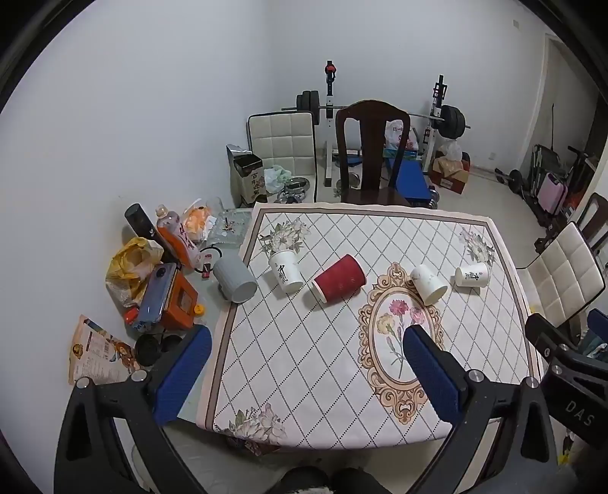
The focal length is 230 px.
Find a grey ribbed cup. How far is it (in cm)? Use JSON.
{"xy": [237, 284], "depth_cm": 52.2}
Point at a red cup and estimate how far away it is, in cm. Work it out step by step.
Pixel: (342, 278)
Edges: (317, 297), (360, 266)
Size in pixels = √((360 − 317)² + (297 − 266)²) = 53 px
Physical size ≈ 12.0 cm
Depth = focal length × physical size / size in pixels = 230 × 12.0 / 53 = 52.1 cm
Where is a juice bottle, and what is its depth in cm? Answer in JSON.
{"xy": [170, 227], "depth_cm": 51.5}
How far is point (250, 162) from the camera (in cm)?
108.1
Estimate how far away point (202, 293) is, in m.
0.603
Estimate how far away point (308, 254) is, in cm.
65.4
